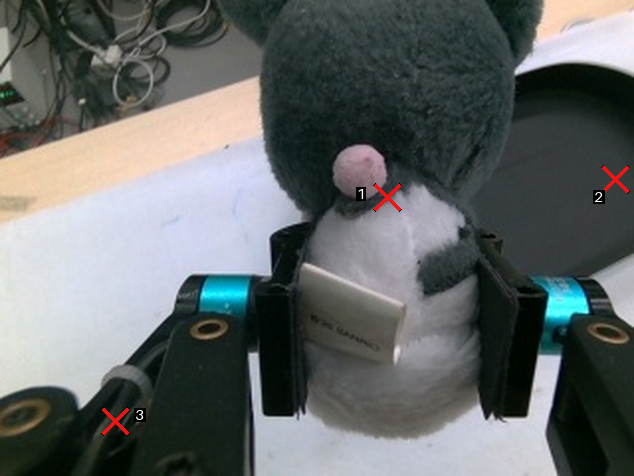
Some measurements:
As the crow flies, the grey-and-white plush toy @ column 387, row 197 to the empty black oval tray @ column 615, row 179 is 29.9 centimetres.
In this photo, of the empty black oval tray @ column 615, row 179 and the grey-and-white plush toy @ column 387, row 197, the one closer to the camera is the grey-and-white plush toy.
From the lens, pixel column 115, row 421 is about 6.3 centimetres away.
